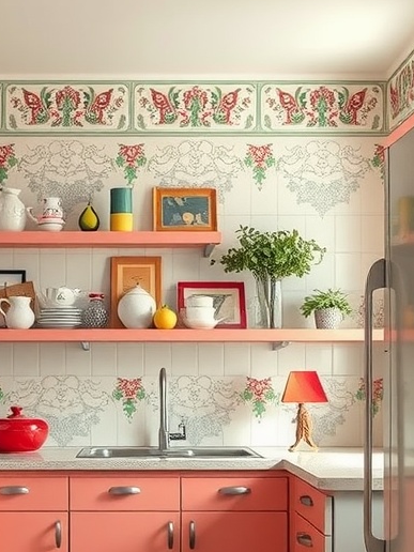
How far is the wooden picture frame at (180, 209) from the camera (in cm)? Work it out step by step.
Endpoints: (152, 209), (217, 209)
Actual span ≈ 29.5 cm
Span in pixels = 217 - 152 = 65 px
Focal length ≈ 1070 px
Depth = focal length · actual span / span in pixels = 1070 · 29.5 / 65 = 485.6 cm
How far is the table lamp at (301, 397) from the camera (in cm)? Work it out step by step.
Endpoints: (302, 370), (310, 448)
Actual span ≈ 33.4 cm
Span in pixels = √((310 - 302)² + (448 - 370)²) = 78 px
Depth = focal length · actual span / span in pixels = 1070 · 33.4 / 78 = 458.2 cm
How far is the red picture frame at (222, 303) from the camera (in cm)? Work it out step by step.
Endpoints: (176, 305), (246, 305)
Actual span ≈ 31.8 cm
Span in pixels = 246 - 176 = 70 px
Depth = focal length · actual span / span in pixels = 1070 · 31.8 / 70 = 486.1 cm
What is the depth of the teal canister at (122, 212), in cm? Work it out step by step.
Endpoints: (121, 186), (121, 232)
Actual span ≈ 20.0 cm
Span in pixels = 232 - 186 = 46 px
Depth = focal length · actual span / span in pixels = 1070 · 20.0 / 46 = 465.2 cm
